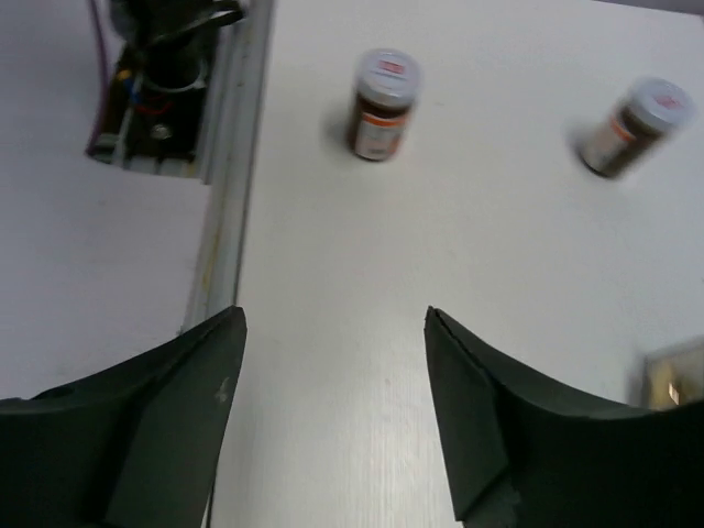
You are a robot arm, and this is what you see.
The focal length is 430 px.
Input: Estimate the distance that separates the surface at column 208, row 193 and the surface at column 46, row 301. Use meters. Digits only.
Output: 0.167
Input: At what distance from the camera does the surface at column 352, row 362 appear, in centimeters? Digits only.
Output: 37.4
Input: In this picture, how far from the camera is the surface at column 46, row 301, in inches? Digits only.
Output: 14.1
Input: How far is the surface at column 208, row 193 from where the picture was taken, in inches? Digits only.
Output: 16.6
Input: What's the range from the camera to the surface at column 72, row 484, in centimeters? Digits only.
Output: 6.0
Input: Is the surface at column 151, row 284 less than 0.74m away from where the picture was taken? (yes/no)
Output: yes
